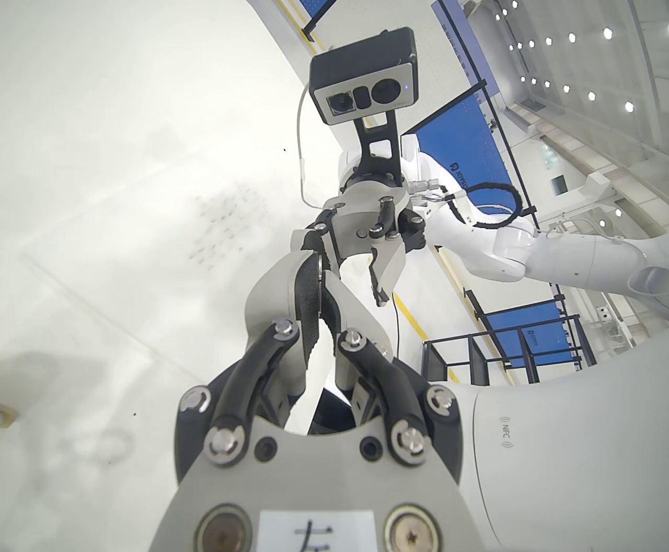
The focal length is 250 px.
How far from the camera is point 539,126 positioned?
16.184 feet

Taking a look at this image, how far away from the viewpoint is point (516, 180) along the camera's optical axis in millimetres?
2676

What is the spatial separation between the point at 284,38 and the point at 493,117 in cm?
211.2

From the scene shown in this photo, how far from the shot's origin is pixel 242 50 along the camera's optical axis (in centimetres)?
42.0

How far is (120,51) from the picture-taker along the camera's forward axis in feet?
0.826

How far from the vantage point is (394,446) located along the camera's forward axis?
5.9 centimetres

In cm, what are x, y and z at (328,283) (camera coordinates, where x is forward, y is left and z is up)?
(11.6, -0.2, -0.3)

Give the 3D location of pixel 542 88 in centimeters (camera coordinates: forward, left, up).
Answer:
(480.3, -459.7, 395.6)

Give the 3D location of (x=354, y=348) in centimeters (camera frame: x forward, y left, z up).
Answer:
(9.1, -1.1, -2.6)

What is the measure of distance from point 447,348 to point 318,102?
123.62 inches

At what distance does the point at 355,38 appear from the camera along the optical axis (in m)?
2.356

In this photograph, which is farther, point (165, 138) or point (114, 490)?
point (165, 138)

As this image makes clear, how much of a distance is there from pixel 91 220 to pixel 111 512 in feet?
0.733

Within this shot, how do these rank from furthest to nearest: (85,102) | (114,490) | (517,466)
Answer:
(517,466), (85,102), (114,490)

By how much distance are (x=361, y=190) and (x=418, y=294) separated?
2.788 m

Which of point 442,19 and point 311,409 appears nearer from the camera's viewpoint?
point 311,409

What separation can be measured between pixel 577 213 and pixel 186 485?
18.964 ft

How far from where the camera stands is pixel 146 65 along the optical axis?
0.272 metres

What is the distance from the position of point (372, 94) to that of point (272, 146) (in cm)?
29.7

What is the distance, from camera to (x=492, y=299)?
4.076 m

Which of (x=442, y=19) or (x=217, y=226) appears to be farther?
(x=442, y=19)

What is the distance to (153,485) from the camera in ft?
0.601

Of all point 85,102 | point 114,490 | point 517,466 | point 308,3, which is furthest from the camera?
point 308,3
